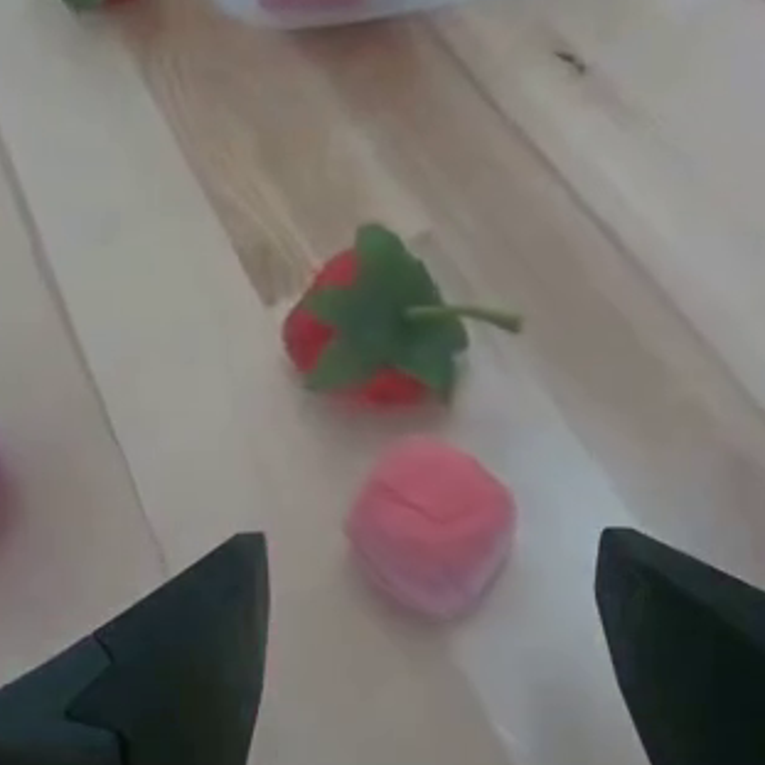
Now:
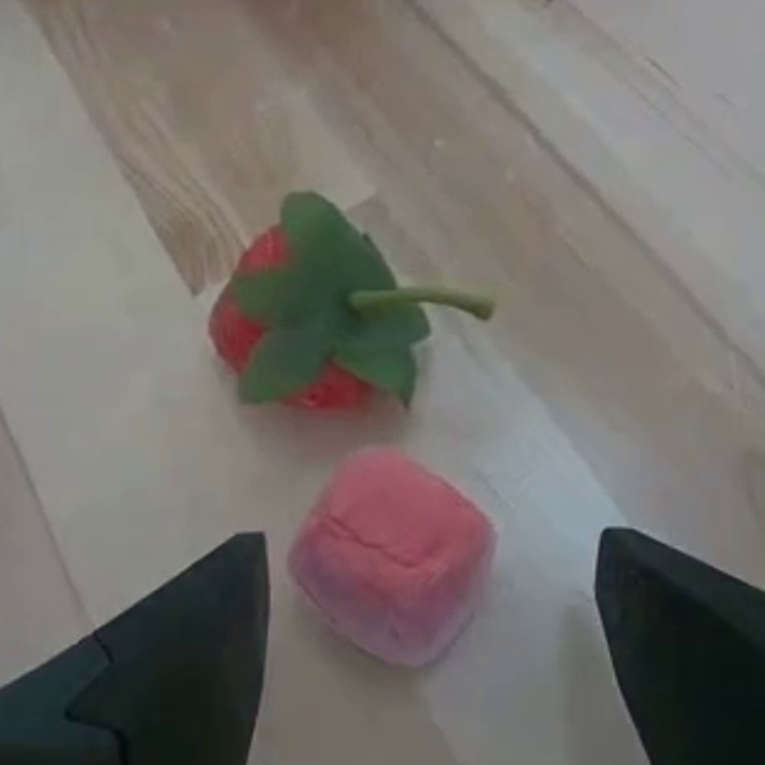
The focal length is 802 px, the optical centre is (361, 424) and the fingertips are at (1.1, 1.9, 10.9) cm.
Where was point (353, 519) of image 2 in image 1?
[402, 485]
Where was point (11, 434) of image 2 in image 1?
[107, 415]
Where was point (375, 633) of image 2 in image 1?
[415, 586]
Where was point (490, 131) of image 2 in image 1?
[525, 181]
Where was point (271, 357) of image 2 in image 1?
[336, 360]
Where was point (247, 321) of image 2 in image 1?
[316, 329]
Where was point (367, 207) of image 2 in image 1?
[422, 238]
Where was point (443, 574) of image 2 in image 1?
[474, 536]
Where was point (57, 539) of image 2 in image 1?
[145, 500]
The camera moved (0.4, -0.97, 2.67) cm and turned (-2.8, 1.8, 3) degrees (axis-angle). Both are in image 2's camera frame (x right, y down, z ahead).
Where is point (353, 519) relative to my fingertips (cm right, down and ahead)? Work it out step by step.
Same point in image 1: (402, 485)
Lens distortion: small
With the camera's turn undone = (402, 485) rotated by (2.8, -1.8, -3) degrees = (379, 444)
Disparity in y = 444 - 519 = -75 px
Pixels from centre = 444 - 424 = 20 px
Depth = (focal length * move down - pixels from centre * move ahead) / disparity = (802 * (-0.97) - 20 * 2.67) / (-75) = (-777.94 - 53.4) / (-75) = -831.34 / (-75) = 11.1 cm
Right of the camera = (x - centre x) * depth / focal length = (353 - 361) * 11.1 / 802 = -0.1 cm
Down from the camera = (y - centre y) * depth / focal length = (519 - 424) * 11.1 / 802 = 1.3 cm
From the fingertips = (right, down, depth) - fingertips = (-0.1, 1.3, 11.1) - (1.1, 1.9, 10.9) = (-1.2, -0.6, 0.2) cm
Between the fingers? yes
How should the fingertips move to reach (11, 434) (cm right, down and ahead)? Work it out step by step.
Same point in image 1: (107, 415)
Lens distortion: small
With the camera's turn undone = (107, 415) rotated by (2.8, -1.8, -3) degrees = (77, 390)
Disparity in x = 77 - 11 = 66 px
Pixels from centre = 77 - 361 = -284 px
Depth = (focal length * move right - pixels from centre * move ahead) / disparity = (802 * 0.4 - (-284) * 2.67) / 66 = (320.8 - (-758.28)) / 66 = 1079.08 / 66 = 16.3 cm
Right of the camera = (x - centre x) * depth / focal length = (11 - 361) * 16.3 / 802 = -7.1 cm
Down from the camera = (y - centre y) * depth / focal length = (434 - 424) * 16.3 / 802 = 0.2 cm
From the fingertips = (right, down, depth) - fingertips = (-7.1, 0.2, 16.3) - (1.1, 1.9, 10.9) = (-8.2, -1.7, 5.4) cm
Between the fingers? no
